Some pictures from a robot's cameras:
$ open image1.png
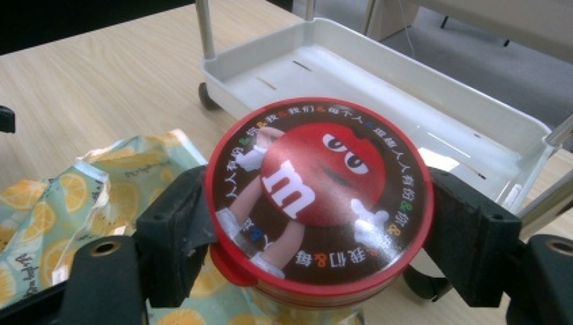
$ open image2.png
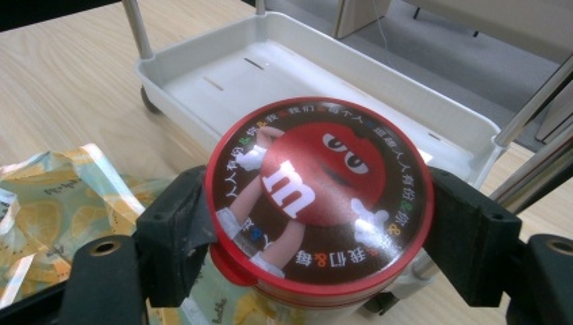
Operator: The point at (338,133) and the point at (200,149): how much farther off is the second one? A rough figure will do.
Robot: From the viewpoint, the point at (200,149) is farther than the point at (338,133) by approximately 232 mm.
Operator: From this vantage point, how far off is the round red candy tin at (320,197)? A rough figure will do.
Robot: The camera sees the round red candy tin at (320,197) at a depth of 79 mm.
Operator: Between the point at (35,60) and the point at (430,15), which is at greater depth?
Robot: Checking the point at (35,60) against the point at (430,15), the farther from the camera turns out to be the point at (430,15).
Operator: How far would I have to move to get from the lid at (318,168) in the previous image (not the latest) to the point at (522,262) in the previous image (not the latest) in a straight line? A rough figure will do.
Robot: The segment joining the lid at (318,168) in the previous image (not the latest) and the point at (522,262) in the previous image (not the latest) has a length of 51 mm.
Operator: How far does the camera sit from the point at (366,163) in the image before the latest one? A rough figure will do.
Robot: From where the picture was taken, the point at (366,163) in the image before the latest one is about 85 mm away.
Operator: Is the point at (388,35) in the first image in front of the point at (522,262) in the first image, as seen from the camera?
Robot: no
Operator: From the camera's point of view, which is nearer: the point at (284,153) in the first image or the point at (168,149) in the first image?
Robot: When the point at (284,153) in the first image and the point at (168,149) in the first image are compared by distance to the camera, the closer is the point at (284,153) in the first image.
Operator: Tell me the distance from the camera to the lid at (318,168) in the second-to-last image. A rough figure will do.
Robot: Relative to the camera, the lid at (318,168) in the second-to-last image sits at a depth of 84 mm.
